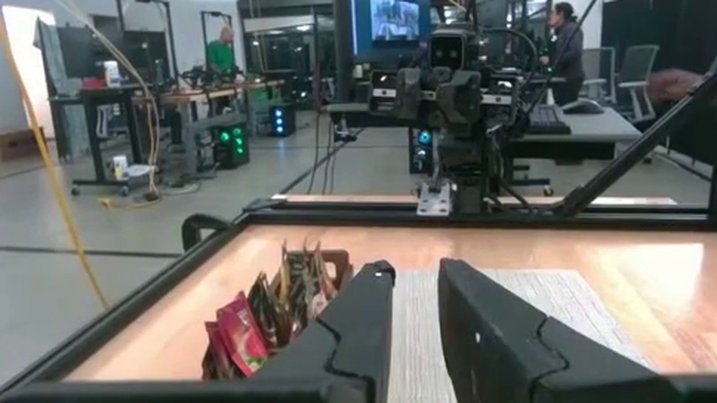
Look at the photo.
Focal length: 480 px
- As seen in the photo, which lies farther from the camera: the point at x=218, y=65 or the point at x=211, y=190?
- the point at x=218, y=65
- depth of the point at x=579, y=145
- 3.7 ft
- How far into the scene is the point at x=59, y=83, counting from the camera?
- 13.3 ft
